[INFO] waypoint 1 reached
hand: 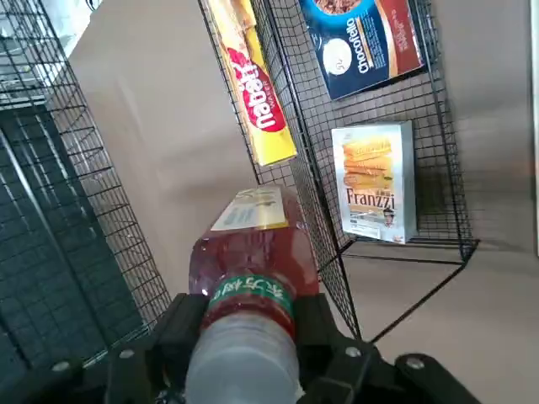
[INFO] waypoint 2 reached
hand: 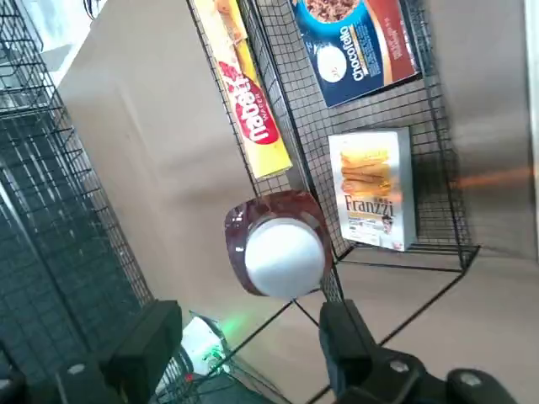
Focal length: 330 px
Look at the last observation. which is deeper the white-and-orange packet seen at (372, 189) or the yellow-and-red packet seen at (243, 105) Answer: The white-and-orange packet.
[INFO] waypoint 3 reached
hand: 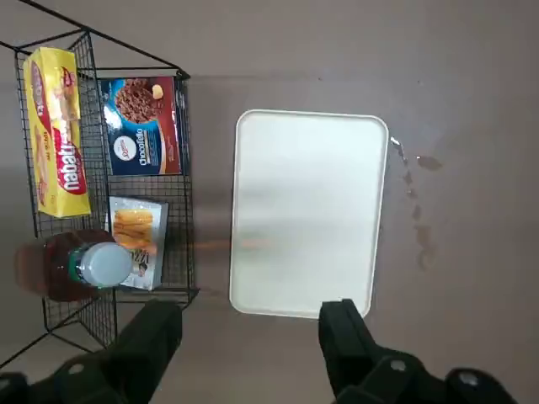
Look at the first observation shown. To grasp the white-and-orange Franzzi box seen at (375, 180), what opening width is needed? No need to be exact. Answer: 10 cm.
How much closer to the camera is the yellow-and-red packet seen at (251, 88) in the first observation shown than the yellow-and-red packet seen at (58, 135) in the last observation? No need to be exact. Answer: 9 cm.
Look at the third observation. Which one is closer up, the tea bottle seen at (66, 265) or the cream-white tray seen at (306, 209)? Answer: The tea bottle.
